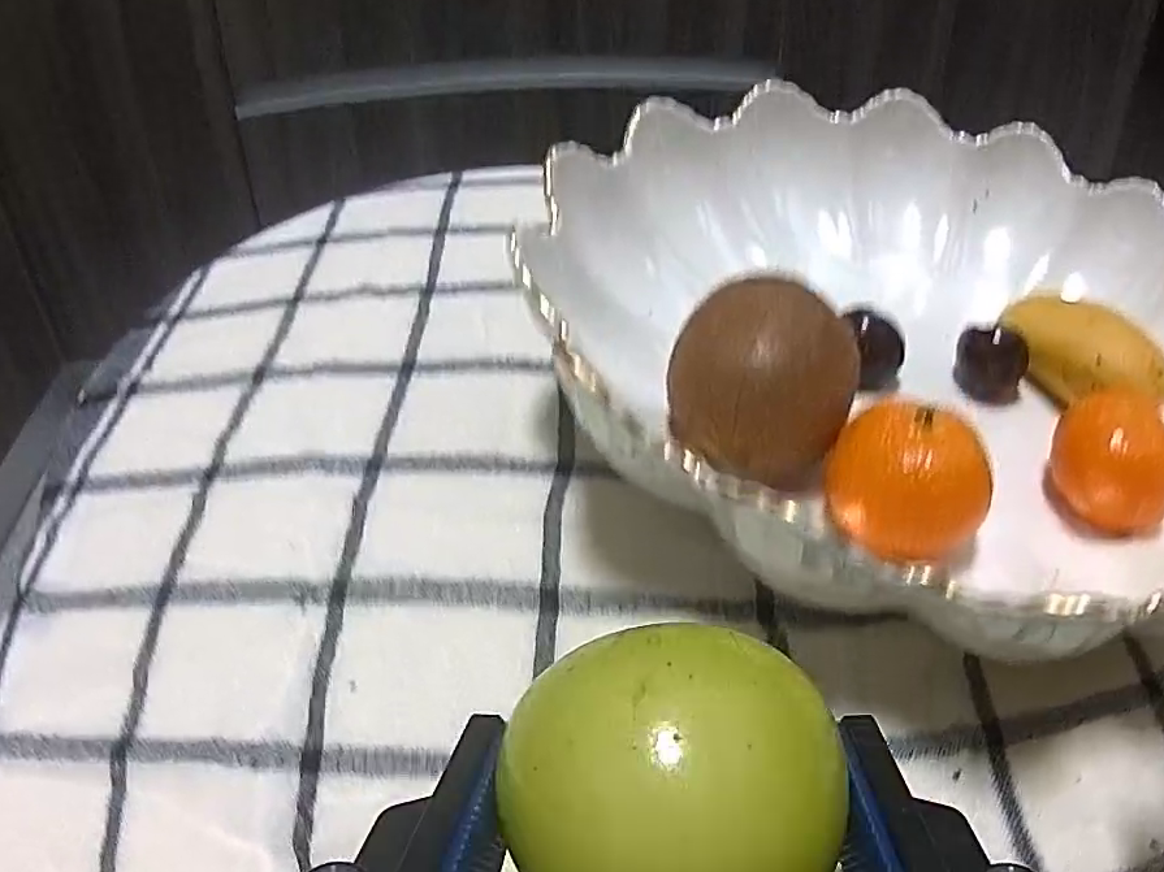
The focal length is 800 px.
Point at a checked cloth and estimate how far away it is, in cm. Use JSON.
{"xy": [328, 519], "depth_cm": 23.6}
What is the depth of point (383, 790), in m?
0.18
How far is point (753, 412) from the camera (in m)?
0.21
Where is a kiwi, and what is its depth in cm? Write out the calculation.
Location: (761, 377)
Edge pixels: (685, 326), (839, 429)
Size in the image = √((839 - 685)² + (429 - 326)²) = 185 px
True size ≈ 5.3 cm
Depth = focal length × true size / size in the image = 800 × 5.3 / 185 = 22.9 cm
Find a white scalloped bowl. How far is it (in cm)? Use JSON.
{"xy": [913, 220], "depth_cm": 33.8}
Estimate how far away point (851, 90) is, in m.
0.74
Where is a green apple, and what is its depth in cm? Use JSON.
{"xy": [675, 764], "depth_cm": 8.9}
